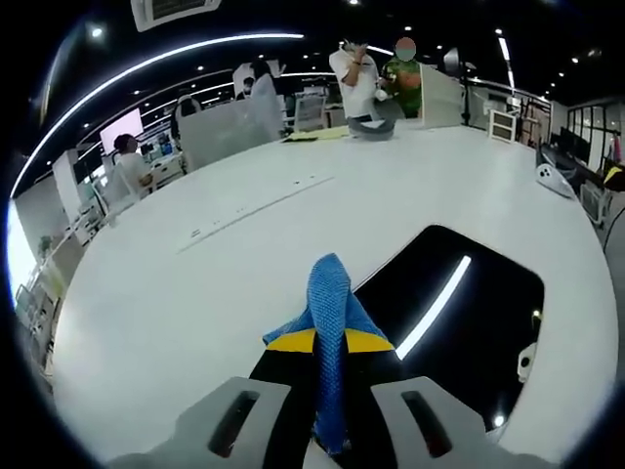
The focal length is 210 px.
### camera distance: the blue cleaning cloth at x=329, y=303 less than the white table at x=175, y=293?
Yep.

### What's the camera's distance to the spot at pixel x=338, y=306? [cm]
About 11.3cm.

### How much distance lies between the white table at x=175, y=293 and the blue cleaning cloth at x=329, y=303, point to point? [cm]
About 18.1cm.

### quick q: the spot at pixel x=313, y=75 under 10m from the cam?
Yep.

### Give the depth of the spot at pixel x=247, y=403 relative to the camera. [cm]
About 5.0cm.

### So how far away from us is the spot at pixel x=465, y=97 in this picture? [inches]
About 49.1in.

